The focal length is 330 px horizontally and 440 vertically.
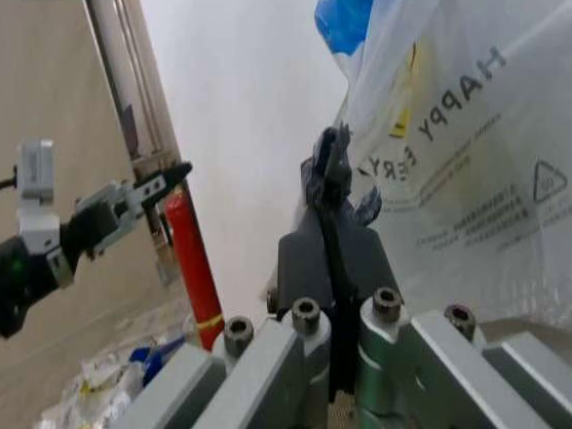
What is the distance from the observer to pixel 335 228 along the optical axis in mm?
120

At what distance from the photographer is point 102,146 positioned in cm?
198.9

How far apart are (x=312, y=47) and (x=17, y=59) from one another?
6.094 ft

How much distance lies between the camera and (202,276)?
1121 mm

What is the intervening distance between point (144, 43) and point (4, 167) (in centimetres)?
192.7

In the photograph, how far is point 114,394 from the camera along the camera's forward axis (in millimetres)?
1068

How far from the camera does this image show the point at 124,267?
6.937 feet

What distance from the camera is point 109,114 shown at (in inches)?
79.14

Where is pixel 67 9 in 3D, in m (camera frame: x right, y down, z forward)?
(-1.214, -0.852, 1.850)

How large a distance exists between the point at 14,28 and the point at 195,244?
58.24 inches

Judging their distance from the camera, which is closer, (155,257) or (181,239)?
(181,239)

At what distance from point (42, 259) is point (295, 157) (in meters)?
0.48

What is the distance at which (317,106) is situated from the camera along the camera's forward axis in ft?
2.07

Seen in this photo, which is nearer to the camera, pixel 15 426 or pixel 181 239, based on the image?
pixel 181 239

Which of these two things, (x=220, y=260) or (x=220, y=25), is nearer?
(x=220, y=25)

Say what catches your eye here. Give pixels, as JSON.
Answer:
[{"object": "bag", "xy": [474, 155]}]

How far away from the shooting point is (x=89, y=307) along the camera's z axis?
198.5cm

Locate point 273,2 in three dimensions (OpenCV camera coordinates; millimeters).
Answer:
(-23, -305, 642)
